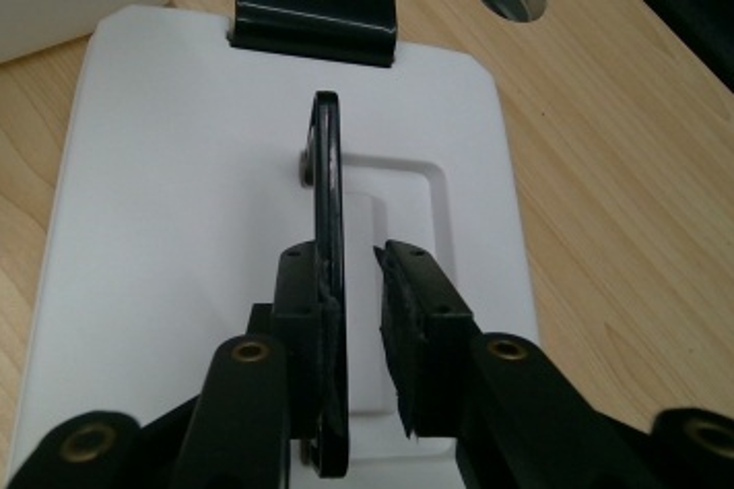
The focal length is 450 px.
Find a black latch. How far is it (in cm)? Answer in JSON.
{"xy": [312, 27], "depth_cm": 18.9}
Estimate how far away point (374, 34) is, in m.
0.194
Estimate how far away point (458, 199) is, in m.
0.195
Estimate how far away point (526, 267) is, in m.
0.193
